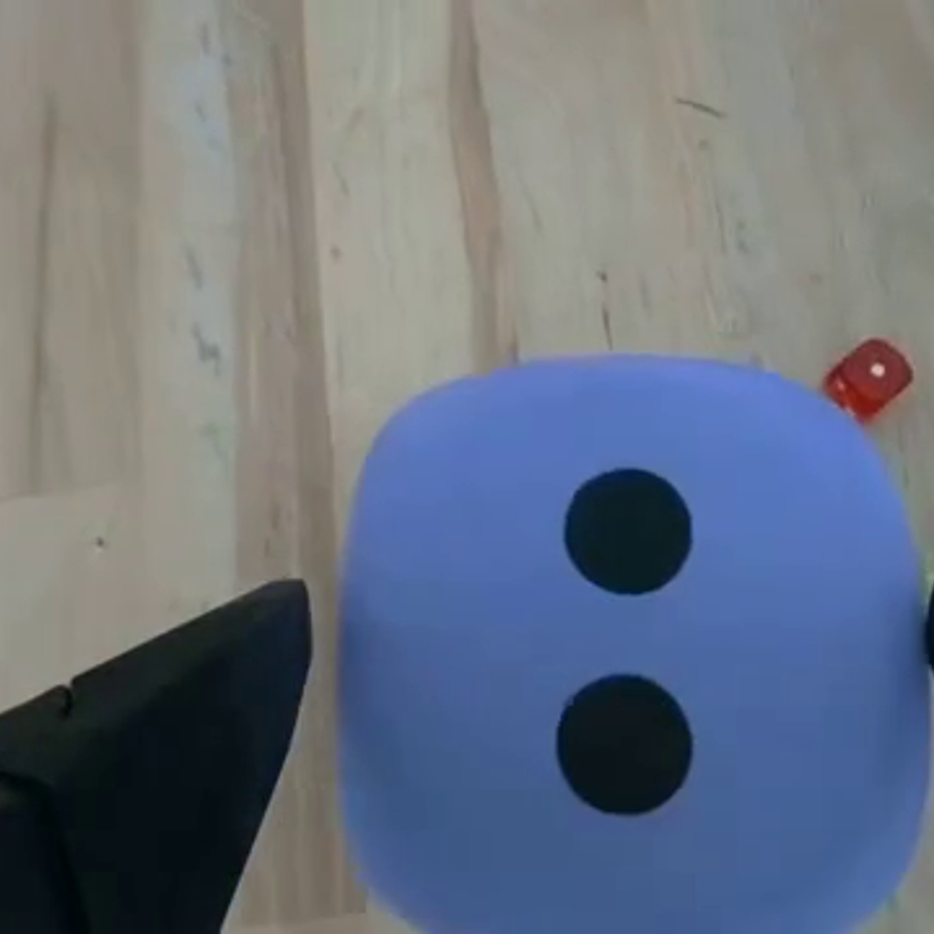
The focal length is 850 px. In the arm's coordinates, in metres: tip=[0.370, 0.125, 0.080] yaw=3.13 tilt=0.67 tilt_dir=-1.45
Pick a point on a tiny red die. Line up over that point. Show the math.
Tiny red die: at (870, 377)
Where the gripper would land: (618, 619)
Error right in the image ~ 0.056 m
Error up in the image ~ 0.062 m
Image right, in the arm's axes = (cos(yaw), sin(yaw)) = (cos(3.13), sin(3.13)) = (-1.000, 0.012)
Image up, in the arm's axes = (-sin(yaw), cos(yaw)) = (-0.012, -1.000)
Move = error right * image right + error up * image up = 0.056 * (-1.000, 0.012) + 0.062 * (-0.012, -1.000) = (-0.057, -0.061) m
Target = tip + move = (0.370, 0.125) + (-0.057, -0.061) = (0.313, 0.064) m
Length of the move = sqrt((-0.057)**2 + (-0.061)**2) = 0.083 m
Lined up to begin with (within 0.02 m)? 0.083 >= 0.02, so no
